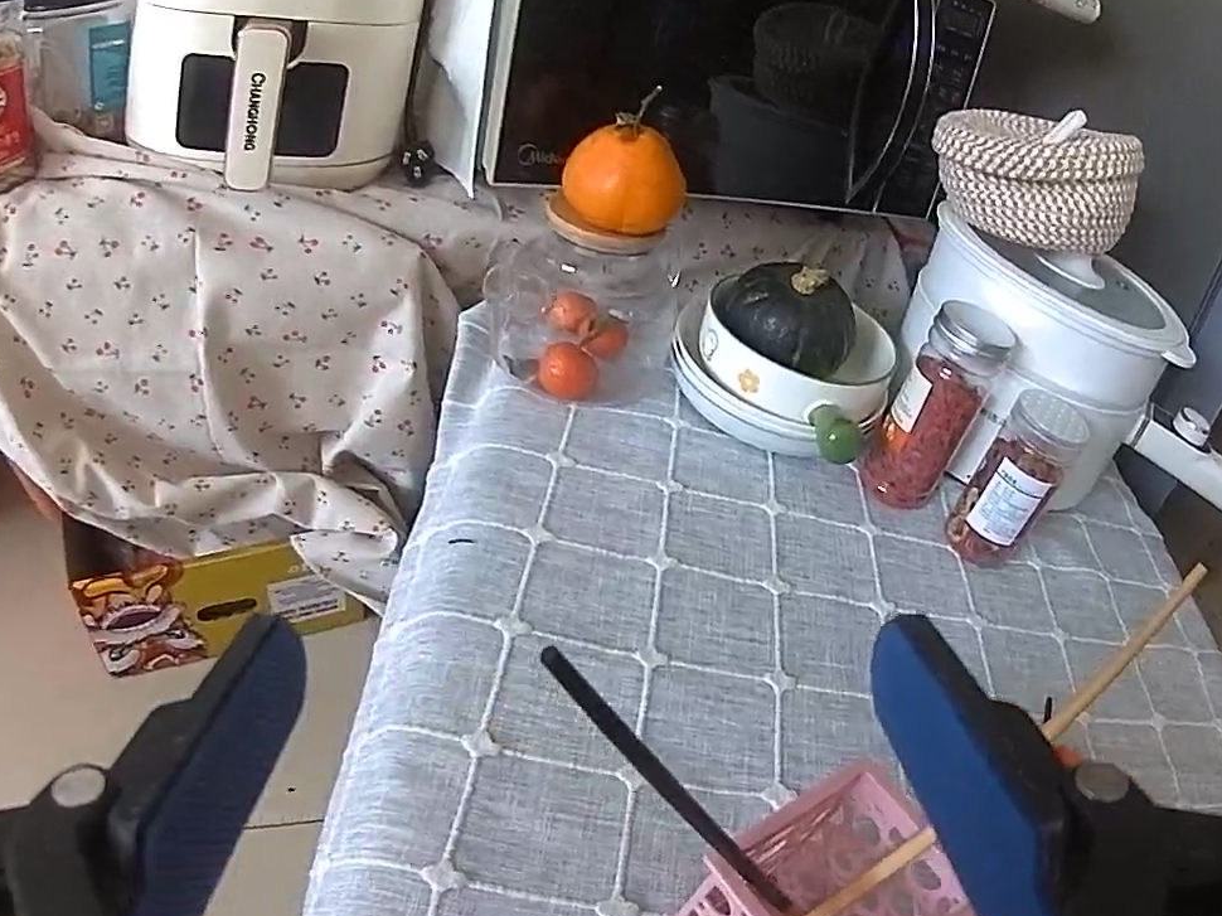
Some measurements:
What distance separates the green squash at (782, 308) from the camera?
52.4 cm.
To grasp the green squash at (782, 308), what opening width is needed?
10.3 cm.
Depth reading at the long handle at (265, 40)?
42.5 cm.
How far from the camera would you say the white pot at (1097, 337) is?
43.6 cm.
